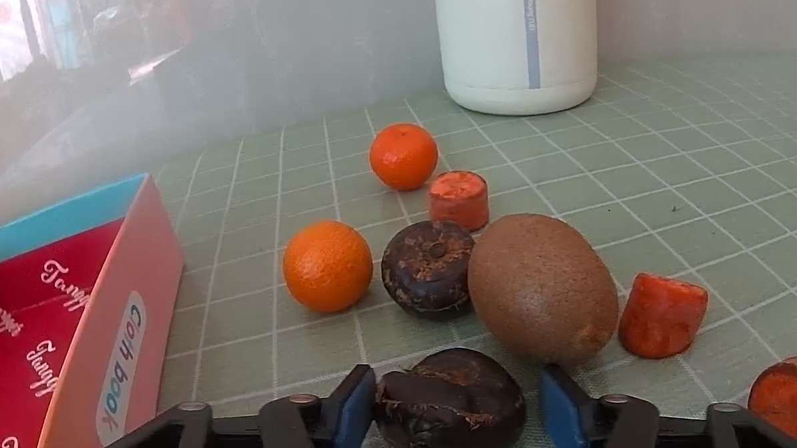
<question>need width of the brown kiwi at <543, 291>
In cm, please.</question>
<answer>5.7cm</answer>
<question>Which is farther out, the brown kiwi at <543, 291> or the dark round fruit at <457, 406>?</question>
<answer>the brown kiwi</answer>
